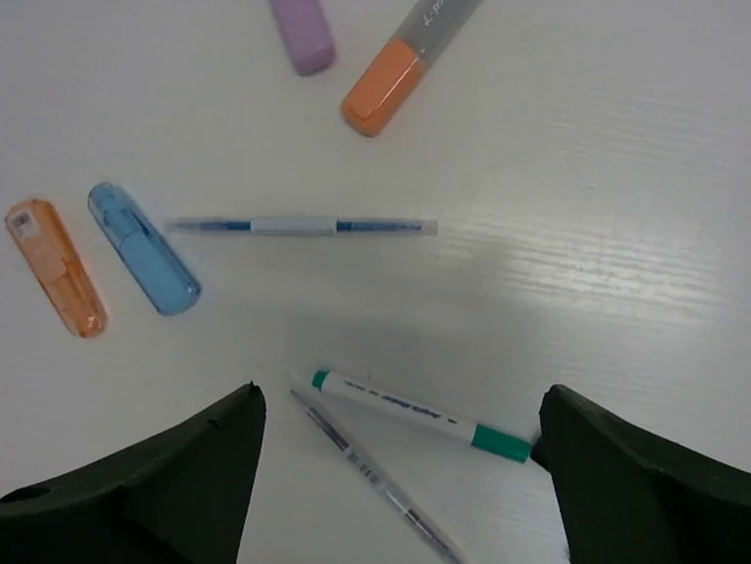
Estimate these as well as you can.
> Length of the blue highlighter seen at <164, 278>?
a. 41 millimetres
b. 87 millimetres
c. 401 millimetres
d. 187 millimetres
b
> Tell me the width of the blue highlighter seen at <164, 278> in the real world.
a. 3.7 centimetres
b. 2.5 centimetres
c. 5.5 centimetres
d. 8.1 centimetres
b
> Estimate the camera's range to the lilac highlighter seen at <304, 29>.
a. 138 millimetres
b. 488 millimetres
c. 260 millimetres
c
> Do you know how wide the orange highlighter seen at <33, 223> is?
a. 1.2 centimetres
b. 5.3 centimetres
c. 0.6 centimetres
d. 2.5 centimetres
d
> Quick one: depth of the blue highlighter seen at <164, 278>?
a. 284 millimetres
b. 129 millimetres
a
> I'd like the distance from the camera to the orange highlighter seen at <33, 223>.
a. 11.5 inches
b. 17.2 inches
a
